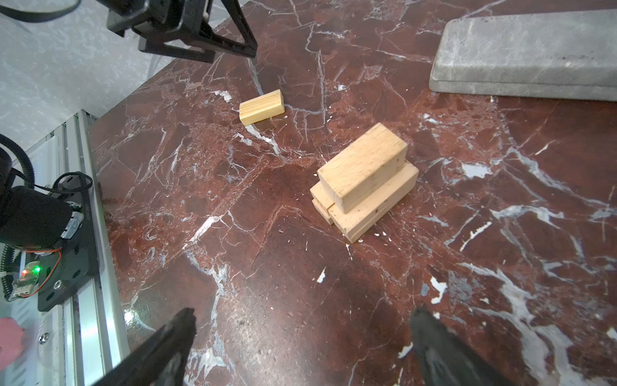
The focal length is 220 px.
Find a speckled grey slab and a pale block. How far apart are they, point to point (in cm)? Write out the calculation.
Speckled grey slab: pixel (545, 55), depth ≈ 17.9 cm
Pale block: pixel (264, 106), depth ≈ 28.6 cm
Gap across the image ≈ 24.8 cm
Depth gap = 28.6 - 17.9 = 10.7 cm
Straight-line distance = √(gap across the image² + depth gap²) = √(24.8² + 10.7²) = 27.0 cm
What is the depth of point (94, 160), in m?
0.376
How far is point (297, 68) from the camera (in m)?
0.325
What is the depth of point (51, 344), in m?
0.230
